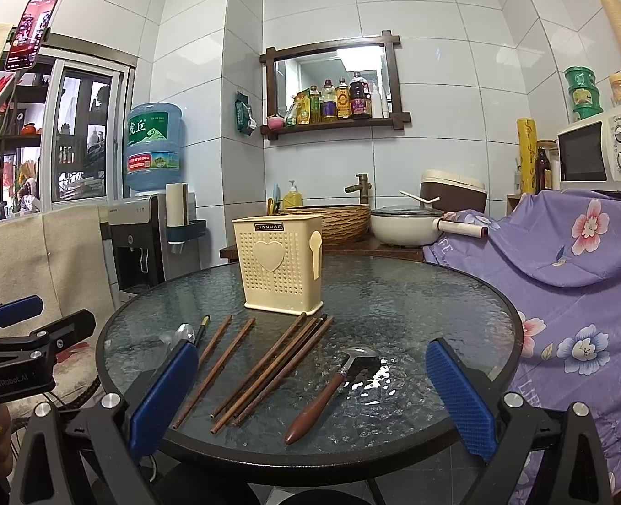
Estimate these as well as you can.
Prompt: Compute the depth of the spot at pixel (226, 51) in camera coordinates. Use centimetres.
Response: 105.2 centimetres

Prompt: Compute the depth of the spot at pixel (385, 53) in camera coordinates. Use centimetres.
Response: 115.7 centimetres

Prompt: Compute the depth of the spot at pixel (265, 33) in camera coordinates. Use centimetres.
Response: 133.6 centimetres

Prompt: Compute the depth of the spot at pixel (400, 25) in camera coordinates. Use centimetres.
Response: 111.3 centimetres

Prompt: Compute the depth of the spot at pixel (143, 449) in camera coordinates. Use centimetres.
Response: 5.9 centimetres

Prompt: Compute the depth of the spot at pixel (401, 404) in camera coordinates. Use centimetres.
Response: 22.5 centimetres

